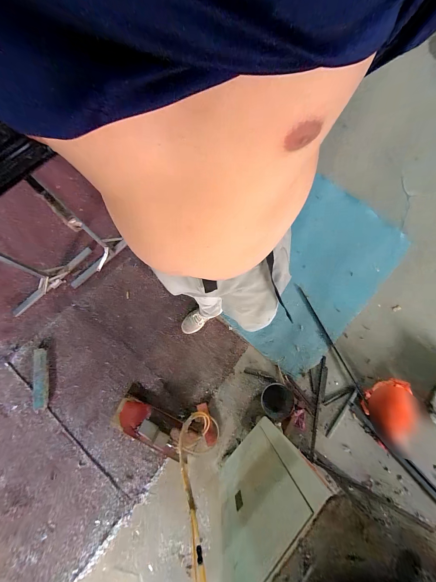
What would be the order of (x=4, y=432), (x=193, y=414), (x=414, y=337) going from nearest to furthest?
(x=193, y=414), (x=4, y=432), (x=414, y=337)

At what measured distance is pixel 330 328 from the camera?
1423 millimetres

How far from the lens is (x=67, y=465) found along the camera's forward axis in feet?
4.042

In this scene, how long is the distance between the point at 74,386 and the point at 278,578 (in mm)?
1322

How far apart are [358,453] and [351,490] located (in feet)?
0.575

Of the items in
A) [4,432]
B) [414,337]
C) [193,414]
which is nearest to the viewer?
[193,414]

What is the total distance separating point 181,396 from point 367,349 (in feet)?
3.832

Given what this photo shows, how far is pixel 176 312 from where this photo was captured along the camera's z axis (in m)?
1.454

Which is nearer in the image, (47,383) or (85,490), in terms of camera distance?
(85,490)

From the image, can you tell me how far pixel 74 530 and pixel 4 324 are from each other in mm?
1247

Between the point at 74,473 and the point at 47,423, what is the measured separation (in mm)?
313

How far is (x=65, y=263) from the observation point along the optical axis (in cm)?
157.5

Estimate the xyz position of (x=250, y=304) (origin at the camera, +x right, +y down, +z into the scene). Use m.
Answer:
(0.087, 0.037, 0.604)

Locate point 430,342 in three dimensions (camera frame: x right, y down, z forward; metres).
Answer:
(1.396, 0.337, 1.497)

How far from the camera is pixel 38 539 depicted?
1170mm

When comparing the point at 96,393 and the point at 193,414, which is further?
the point at 96,393

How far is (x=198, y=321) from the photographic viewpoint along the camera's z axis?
133.8 cm

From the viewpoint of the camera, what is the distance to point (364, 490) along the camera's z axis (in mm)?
1211

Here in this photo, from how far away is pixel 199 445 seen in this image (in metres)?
1.251

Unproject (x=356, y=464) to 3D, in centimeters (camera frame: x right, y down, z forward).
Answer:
(75.2, 94.3, 123.8)

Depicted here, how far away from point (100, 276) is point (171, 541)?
1.511 metres

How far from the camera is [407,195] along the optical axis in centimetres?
167.0
